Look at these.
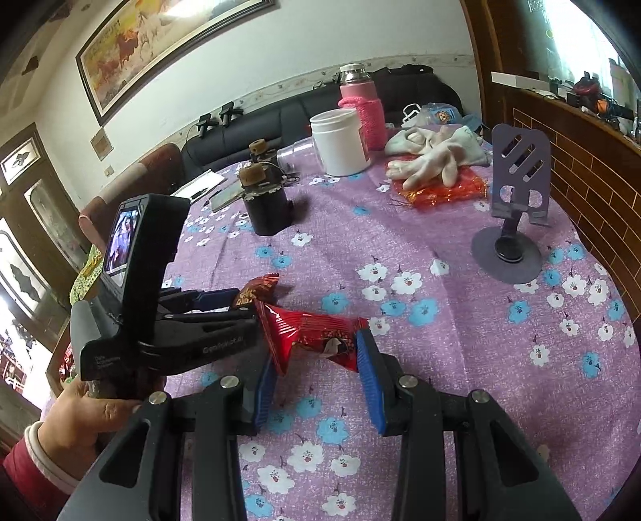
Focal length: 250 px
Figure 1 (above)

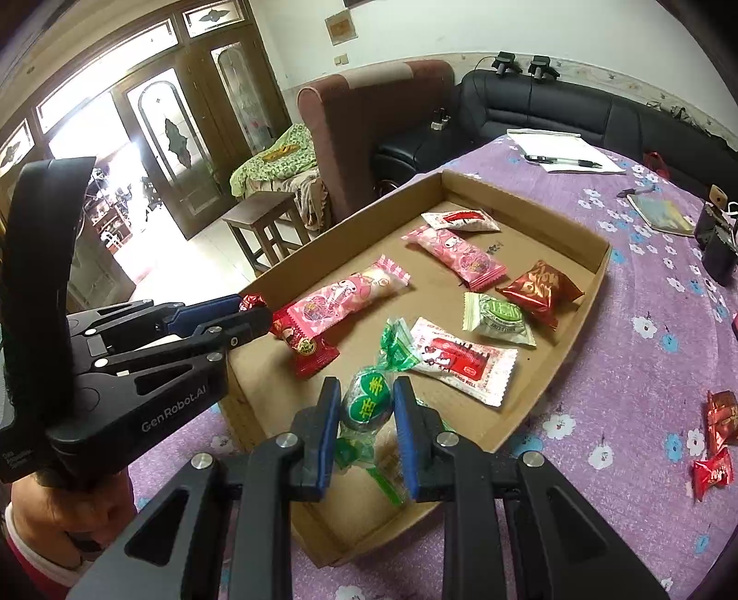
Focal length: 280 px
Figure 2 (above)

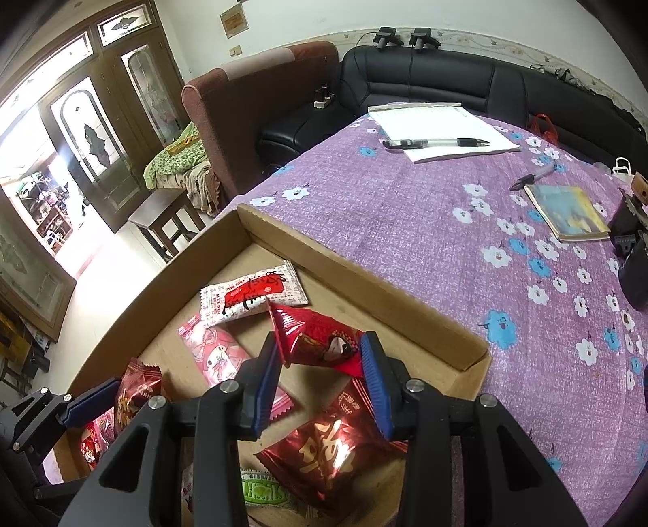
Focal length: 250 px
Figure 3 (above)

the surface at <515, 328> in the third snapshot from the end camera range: 14.6 cm.
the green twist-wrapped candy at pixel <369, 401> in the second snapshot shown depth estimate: 11.0 cm.
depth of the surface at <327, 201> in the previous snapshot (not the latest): 140.6 cm.
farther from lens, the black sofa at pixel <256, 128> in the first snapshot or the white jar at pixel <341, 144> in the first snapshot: The black sofa.
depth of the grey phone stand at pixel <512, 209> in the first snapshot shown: 15.8 cm.
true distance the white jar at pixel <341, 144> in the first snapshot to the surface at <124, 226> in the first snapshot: 33.5 cm.
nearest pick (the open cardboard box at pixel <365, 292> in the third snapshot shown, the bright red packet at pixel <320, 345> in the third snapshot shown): The bright red packet.
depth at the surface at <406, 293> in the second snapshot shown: 22.7 cm.
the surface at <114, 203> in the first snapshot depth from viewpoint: 106.3 cm.
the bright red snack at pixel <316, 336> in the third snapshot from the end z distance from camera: 10.5 cm.
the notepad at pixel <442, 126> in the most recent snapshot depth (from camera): 29.2 cm.
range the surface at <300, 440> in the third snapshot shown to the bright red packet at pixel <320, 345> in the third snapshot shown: 5.3 cm.
